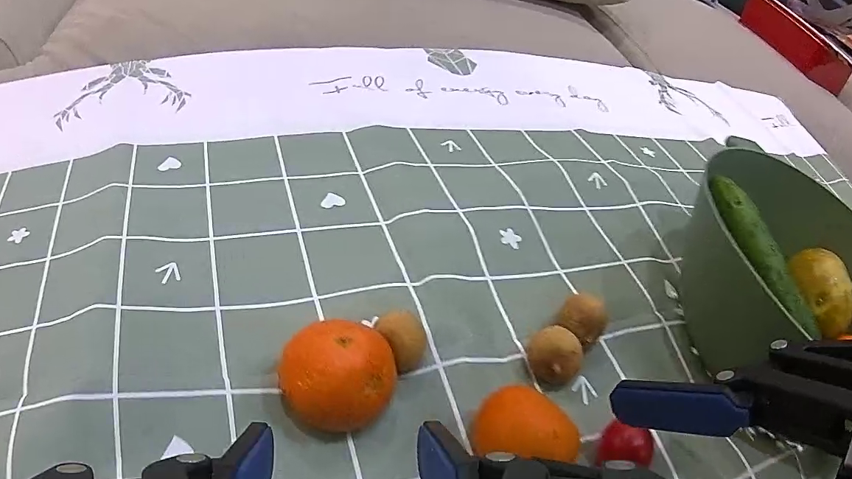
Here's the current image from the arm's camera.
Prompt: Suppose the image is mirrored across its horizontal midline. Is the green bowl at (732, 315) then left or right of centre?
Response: right

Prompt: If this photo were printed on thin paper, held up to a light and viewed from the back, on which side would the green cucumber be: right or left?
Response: left

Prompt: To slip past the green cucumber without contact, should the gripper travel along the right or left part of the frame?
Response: left

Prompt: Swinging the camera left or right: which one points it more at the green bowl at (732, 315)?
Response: right

